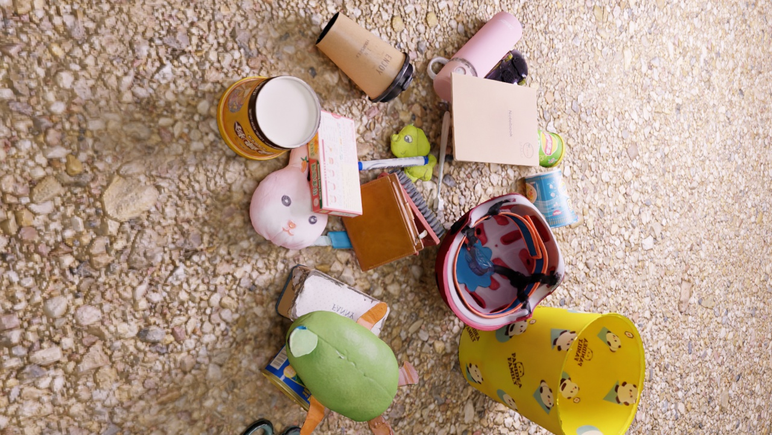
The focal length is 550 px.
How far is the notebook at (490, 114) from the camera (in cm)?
96.7
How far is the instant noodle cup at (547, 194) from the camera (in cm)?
110.5
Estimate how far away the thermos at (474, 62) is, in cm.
98.9
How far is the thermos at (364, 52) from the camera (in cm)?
84.8
